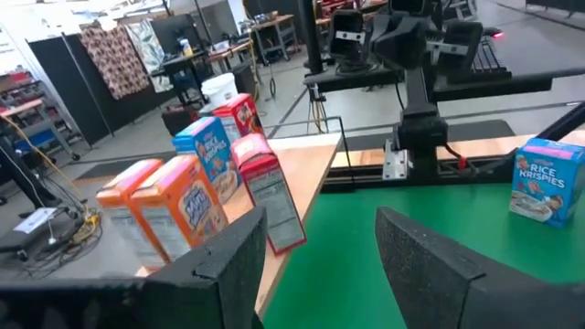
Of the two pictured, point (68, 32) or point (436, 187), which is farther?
point (68, 32)

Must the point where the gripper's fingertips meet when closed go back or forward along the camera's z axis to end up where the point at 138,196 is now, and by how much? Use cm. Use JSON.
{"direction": "forward", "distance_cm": 18.6}

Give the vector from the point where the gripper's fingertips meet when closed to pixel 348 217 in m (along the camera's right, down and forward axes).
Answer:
(0.097, 0.080, 0.482)

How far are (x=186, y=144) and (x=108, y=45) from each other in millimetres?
5398

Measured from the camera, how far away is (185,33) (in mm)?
3827

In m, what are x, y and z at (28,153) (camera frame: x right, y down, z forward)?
(-2.434, -0.130, 2.676)

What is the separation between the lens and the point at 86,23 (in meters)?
4.59

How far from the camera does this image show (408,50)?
34.1 cm

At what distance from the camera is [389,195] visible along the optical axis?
2.008 ft

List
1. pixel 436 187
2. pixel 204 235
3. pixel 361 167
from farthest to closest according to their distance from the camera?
pixel 361 167 > pixel 436 187 > pixel 204 235

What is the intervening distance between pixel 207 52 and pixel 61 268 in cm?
285.9

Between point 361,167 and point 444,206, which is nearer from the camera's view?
point 444,206

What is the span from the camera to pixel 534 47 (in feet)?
3.17

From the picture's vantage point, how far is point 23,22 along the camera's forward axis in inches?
159.28

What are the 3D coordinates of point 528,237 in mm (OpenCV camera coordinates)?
(353, 106, 443)

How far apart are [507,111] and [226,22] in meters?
4.08

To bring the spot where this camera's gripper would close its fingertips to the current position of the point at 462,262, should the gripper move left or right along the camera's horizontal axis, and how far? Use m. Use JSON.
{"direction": "right", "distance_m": 0.027}

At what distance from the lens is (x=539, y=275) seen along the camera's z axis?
39.1 cm

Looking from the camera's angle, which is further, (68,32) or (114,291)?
(68,32)

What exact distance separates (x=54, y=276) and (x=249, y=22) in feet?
14.43

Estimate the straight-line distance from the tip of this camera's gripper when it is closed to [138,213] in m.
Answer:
0.28

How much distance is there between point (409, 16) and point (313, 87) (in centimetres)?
75.0

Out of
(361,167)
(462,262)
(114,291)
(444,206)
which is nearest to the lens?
(114,291)

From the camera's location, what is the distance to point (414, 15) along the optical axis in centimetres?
36.2

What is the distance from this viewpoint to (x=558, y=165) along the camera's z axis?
40.5 cm

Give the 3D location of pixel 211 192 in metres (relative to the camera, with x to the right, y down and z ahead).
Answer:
(-0.102, 0.031, 0.362)

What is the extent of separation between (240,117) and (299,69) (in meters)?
4.99
